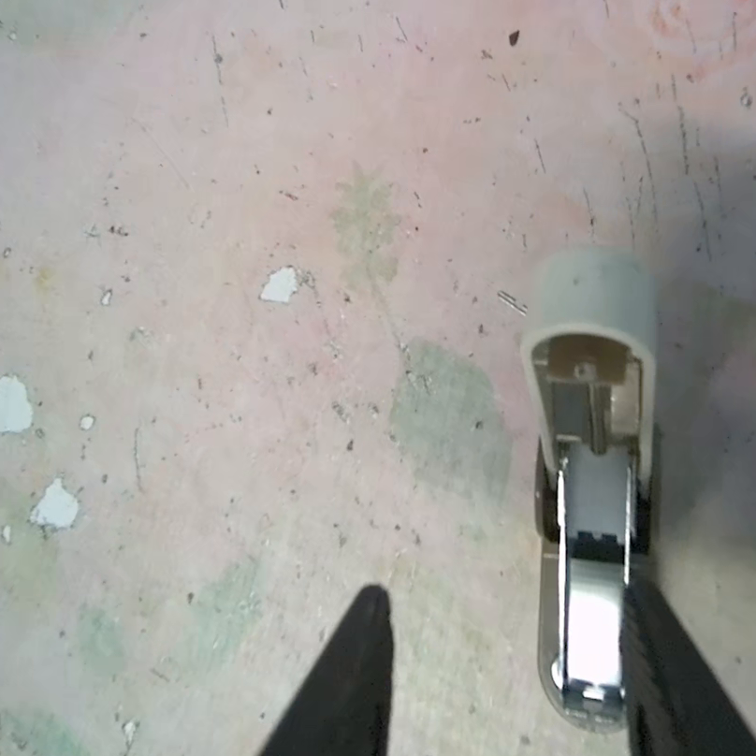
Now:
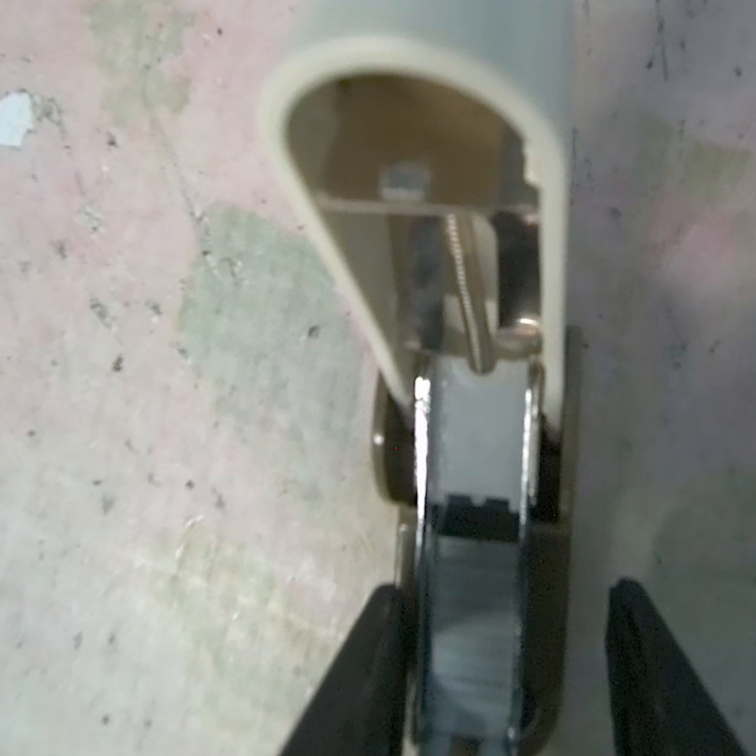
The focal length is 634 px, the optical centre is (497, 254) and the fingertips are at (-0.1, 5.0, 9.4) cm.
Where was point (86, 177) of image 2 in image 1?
[330, 322]
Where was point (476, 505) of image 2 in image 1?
[596, 539]
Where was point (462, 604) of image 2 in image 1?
[589, 605]
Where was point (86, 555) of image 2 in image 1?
[328, 575]
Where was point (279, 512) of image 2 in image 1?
[457, 547]
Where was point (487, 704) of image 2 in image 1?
[604, 677]
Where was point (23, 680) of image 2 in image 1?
[285, 662]
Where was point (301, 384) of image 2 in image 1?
[471, 460]
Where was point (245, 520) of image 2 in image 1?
[434, 553]
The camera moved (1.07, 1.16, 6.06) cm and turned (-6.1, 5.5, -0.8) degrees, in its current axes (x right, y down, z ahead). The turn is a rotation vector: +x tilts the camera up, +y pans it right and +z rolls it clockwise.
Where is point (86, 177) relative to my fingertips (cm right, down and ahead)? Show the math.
Match in image 1: (330, 322)
Lens distortion: small
Without the rotation = (330, 322) rotated by (6.1, -5.5, 0.8) degrees = (264, 252)
Parallax in x = 264 - 86 = 178 px
Pixels from centre = 264 - 497 = -233 px
Depth = (focal length * move right - pixels from centre * move ahead) / parallax = (634 * 1.07 - (-233) * 6.06) / 178 = (678.38 - (-1411.98)) / 178 = 2090.36 / 178 = 11.7 cm
Right of the camera = (x - centre x) * depth / focal length = (86 - 497) * 11.7 / 634 = -7.6 cm
Down from the camera = (y - centre y) * depth / focal length = (177 - 254) * 11.7 / 634 = -1.4 cm
Offset = (right, down, depth) - fingertips = (-7.6, -1.4, 11.7) - (-0.1, 5.0, 9.4) = (-7.5, -6.4, 2.3) cm
Between the fingers? no
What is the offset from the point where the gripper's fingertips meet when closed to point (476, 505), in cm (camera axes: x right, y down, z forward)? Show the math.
Match in image 1: (596, 539)
Lens distortion: small
Without the rotation = (596, 539) rotated by (6.1, -5.5, 0.8) degrees = (528, 460)
Parallax in x = 528 - 476 = 52 px
Pixels from centre = 528 - 497 = 31 px
Depth = (focal length * move right - pixels from centre * move ahead) / parallax = (634 * 1.07 - 31 * 6.06) / 52 = (678.38 - 187.86) / 52 = 490.52 / 52 = 9.4 cm
Right of the camera ~ -0.3 cm
Down from the camera ~ 3.5 cm
Offset = (right, down, depth) - fingertips = (-0.3, 3.5, 9.4) - (-0.1, 5.0, 9.4) = (-0.2, -1.5, 0.0) cm
Between the fingers? maybe
